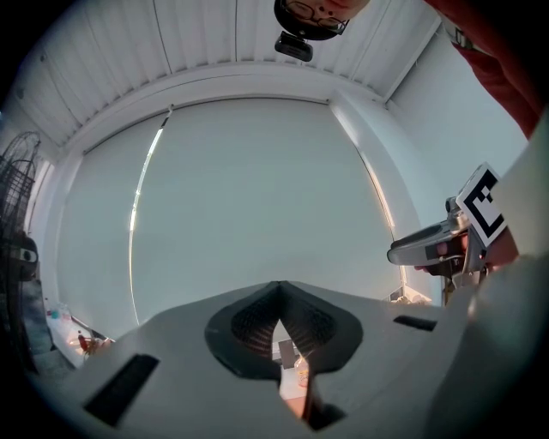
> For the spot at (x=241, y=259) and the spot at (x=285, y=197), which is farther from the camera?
the spot at (x=285, y=197)
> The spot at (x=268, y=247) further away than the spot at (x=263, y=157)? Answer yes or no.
no
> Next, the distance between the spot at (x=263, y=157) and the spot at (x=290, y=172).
202 mm
